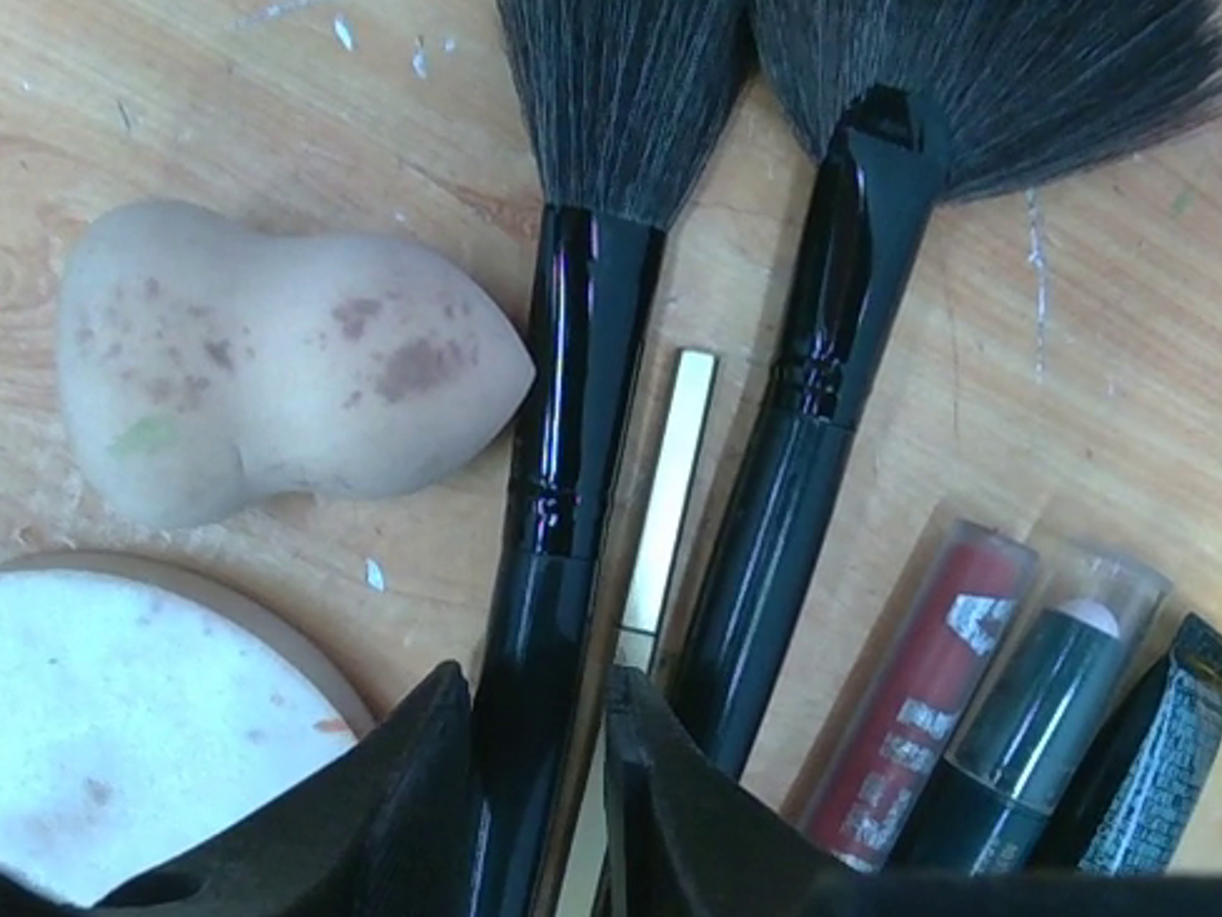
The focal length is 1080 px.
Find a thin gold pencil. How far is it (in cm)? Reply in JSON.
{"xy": [659, 499], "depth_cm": 15.3}
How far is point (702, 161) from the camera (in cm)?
14.4
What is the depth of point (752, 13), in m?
0.14
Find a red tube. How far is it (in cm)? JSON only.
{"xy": [910, 687], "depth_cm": 14.9}
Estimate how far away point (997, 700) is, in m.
0.15
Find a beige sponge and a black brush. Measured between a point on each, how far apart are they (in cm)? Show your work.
Beige sponge: pixel (284, 362), depth ≈ 11.8 cm
Black brush: pixel (554, 462), depth ≈ 14.3 cm
Gap in the image plane ≈ 3.0 cm
Depth gap = 14.3 − 11.8 = 2.5 cm
Distance = √(gap in the image plane² + depth gap²) = √(3.0² + 2.5²) = 3.9 cm
